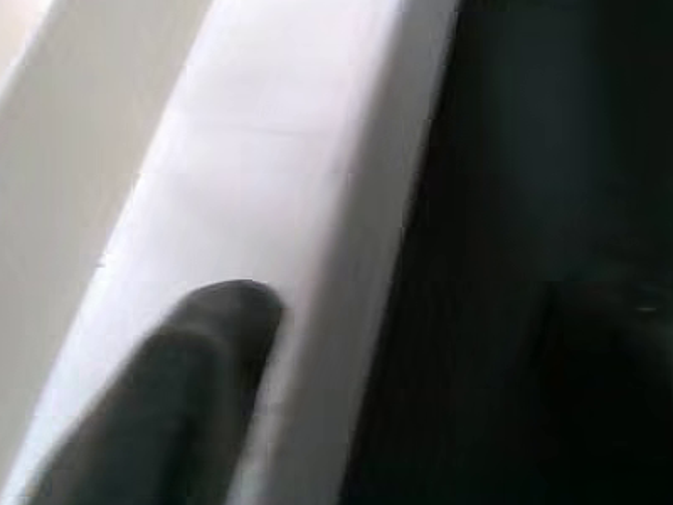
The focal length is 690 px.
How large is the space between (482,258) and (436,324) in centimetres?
1.4

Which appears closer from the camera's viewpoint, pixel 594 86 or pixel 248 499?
pixel 248 499

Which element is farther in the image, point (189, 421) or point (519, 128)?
point (519, 128)

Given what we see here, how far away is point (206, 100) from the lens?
146mm

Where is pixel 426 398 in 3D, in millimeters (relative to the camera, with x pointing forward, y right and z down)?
(93, 13, 20)

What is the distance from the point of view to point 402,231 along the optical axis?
10.5 cm

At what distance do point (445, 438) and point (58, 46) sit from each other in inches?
3.52

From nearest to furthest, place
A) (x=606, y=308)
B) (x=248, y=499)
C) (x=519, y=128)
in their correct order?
(x=248, y=499) < (x=606, y=308) < (x=519, y=128)

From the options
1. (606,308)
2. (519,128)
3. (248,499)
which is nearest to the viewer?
(248,499)

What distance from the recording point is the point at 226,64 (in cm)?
15.1

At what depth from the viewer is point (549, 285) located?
9.9cm

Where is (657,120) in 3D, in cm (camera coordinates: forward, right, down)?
(11.4, 5.5, -2.3)

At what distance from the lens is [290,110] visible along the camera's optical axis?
138mm

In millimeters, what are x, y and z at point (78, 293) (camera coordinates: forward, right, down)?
(124, -47, 8)

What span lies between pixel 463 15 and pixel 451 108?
0.026 meters

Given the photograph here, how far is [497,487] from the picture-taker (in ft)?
0.280

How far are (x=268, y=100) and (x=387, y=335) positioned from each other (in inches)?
2.57

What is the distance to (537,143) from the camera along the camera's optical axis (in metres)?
0.116

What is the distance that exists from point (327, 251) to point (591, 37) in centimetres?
8.5

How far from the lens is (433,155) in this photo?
119 millimetres

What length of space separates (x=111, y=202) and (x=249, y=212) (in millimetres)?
28

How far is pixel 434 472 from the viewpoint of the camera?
8.8cm

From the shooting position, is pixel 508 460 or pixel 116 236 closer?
pixel 508 460
